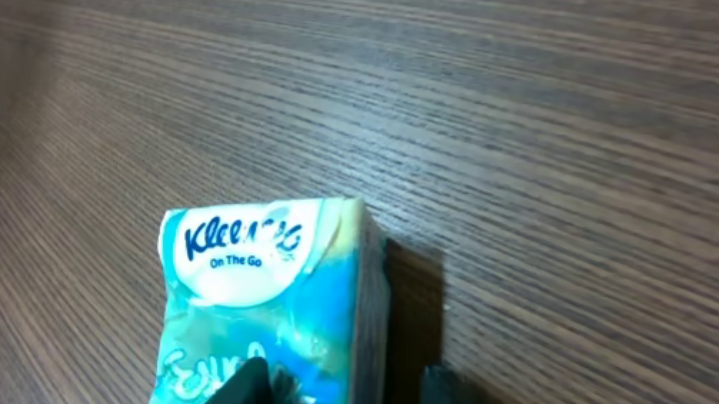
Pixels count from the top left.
How much farther than the spot at (453,180) is the spot at (272,63) from the camera? Answer in a sentence.
=> Along the optical axis, the spot at (272,63) is offset behind the spot at (453,180) by 0.041 meters.
Camera distance of the spot at (631,349)? Answer in a sentence.
=> The range from the camera to the spot at (631,349) is 0.088 meters.
distance from camera to the spot at (153,260)? Answer in a sentence.
=> Along the camera's viewing axis, the spot at (153,260) is 0.153 meters out.
Along the camera's optical axis, how much farther is the spot at (112,309) than the spot at (716,313)? Answer in a sentence.
=> Measured from the camera, the spot at (112,309) sits behind the spot at (716,313) by 0.070 meters.
